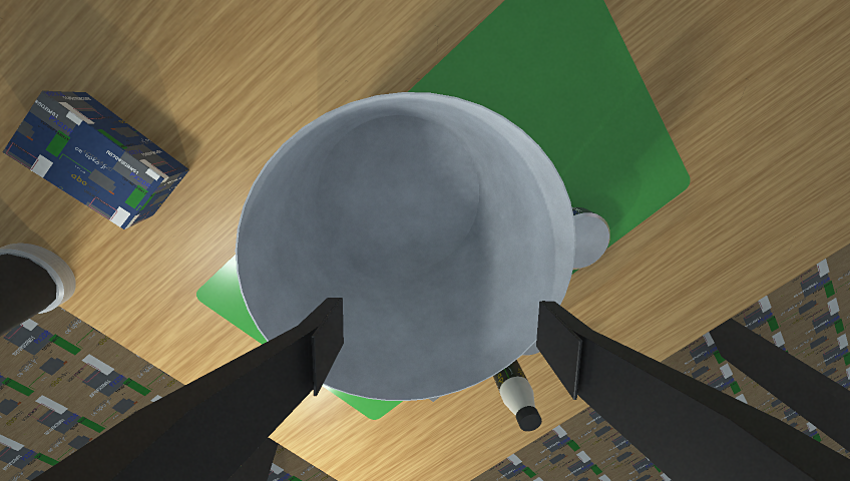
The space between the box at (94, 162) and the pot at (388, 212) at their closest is 5.5 in.
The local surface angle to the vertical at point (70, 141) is 90 deg.
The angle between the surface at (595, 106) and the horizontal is 0 deg.
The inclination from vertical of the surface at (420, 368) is 2 deg.
